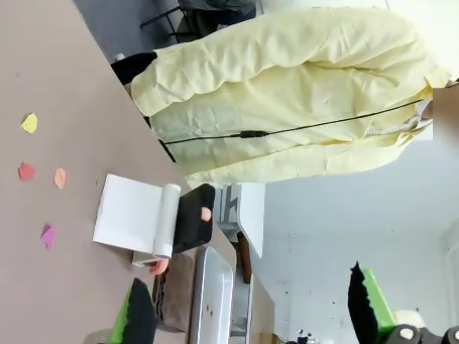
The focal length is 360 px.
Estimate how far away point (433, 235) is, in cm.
420.1
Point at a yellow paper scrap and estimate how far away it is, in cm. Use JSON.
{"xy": [30, 123], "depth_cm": 34.3}
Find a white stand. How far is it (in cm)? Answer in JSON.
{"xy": [137, 212], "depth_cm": 50.2}
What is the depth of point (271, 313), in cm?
303.8
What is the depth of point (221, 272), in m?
1.097
